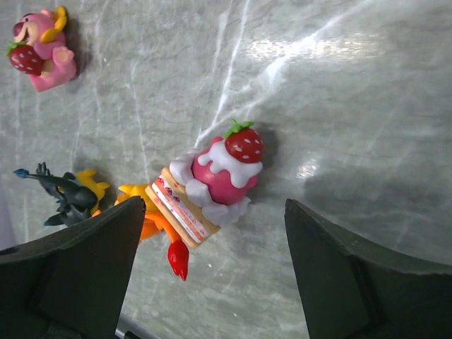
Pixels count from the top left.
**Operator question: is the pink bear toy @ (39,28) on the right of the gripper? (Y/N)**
N

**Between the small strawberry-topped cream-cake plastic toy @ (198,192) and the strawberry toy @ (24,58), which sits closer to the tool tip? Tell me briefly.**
That's the small strawberry-topped cream-cake plastic toy.

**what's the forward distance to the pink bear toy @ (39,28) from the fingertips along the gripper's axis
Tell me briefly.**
13.4 centimeters forward.

